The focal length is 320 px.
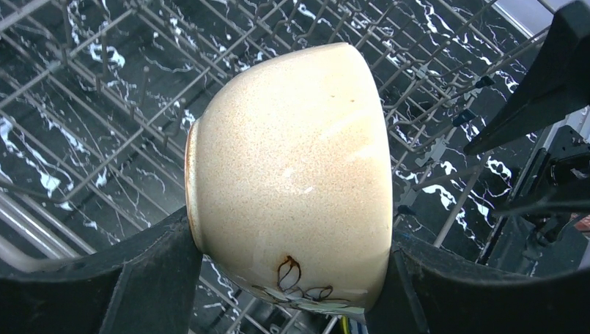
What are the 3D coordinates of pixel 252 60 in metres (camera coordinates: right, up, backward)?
(-0.056, 0.140, -0.416)

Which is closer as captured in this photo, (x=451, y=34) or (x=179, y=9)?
(x=179, y=9)

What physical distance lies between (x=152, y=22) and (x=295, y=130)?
386mm

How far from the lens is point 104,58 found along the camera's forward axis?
358 millimetres

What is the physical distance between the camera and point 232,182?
0.096m

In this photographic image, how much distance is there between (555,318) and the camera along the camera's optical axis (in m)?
0.043

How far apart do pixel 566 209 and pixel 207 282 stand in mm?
305

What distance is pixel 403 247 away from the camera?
0.091 meters

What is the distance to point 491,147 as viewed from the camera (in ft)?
0.807

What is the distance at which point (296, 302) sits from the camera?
0.339 ft

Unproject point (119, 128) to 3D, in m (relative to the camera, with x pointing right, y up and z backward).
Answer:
(-0.196, 0.043, -0.345)

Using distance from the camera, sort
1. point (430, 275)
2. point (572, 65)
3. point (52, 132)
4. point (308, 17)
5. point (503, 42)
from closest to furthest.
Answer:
point (430, 275)
point (572, 65)
point (52, 132)
point (308, 17)
point (503, 42)

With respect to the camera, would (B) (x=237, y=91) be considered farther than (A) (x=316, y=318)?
No

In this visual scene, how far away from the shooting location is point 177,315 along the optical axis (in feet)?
0.347

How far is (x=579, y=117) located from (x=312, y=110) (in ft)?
2.204

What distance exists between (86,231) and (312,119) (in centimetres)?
31.4

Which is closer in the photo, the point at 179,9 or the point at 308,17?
the point at 179,9

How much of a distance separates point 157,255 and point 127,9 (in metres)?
0.408

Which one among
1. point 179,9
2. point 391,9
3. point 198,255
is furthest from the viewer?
point 391,9

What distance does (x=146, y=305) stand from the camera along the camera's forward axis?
0.266 ft

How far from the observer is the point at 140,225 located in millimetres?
324

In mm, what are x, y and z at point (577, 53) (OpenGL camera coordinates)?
(141, 57, -162)

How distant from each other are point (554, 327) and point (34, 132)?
0.418 meters
